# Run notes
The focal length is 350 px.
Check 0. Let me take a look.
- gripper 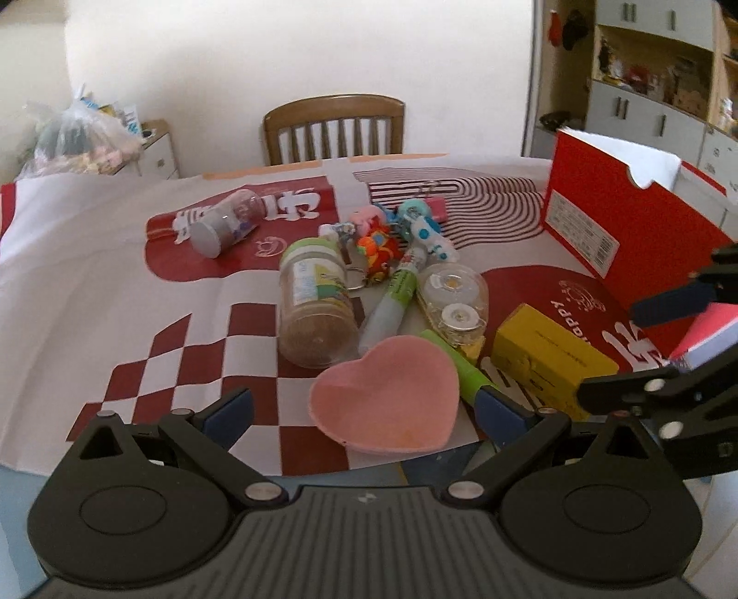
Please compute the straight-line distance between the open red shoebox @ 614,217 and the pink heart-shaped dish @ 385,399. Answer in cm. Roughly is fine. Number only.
24
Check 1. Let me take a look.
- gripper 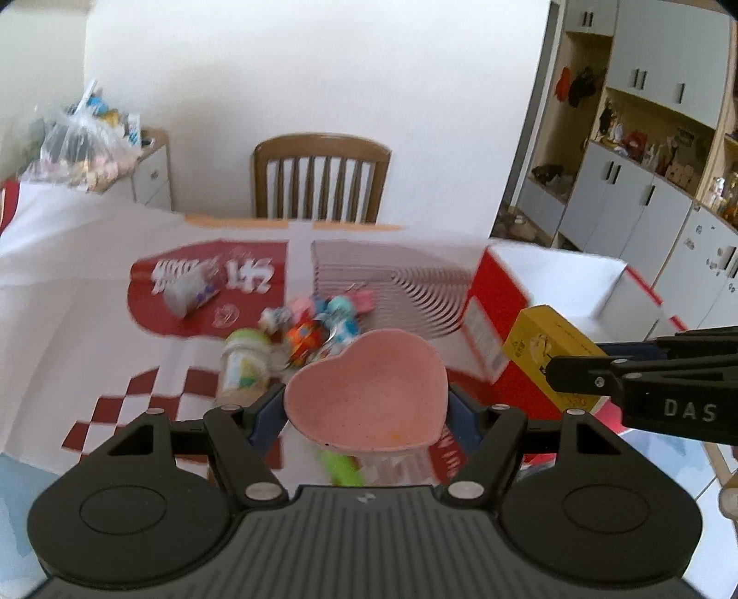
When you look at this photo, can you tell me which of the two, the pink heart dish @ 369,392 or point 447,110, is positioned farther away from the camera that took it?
point 447,110
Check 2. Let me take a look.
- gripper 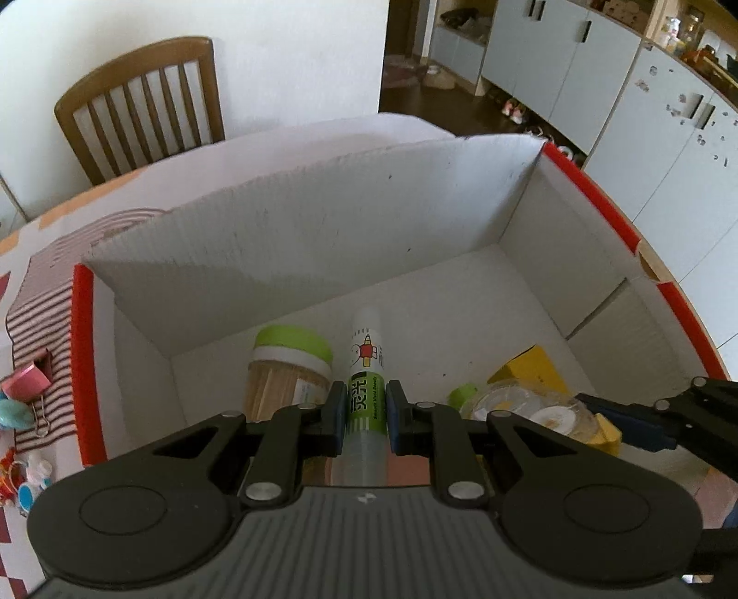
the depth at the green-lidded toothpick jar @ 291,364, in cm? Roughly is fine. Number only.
16
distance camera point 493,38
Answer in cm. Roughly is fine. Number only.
157
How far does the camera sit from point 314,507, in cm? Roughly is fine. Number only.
5
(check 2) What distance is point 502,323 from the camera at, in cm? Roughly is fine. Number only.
23
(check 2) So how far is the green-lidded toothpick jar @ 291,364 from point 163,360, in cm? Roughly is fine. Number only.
9
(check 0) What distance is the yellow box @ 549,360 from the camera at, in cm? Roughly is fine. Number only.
16
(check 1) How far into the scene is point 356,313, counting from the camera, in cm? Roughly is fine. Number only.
38
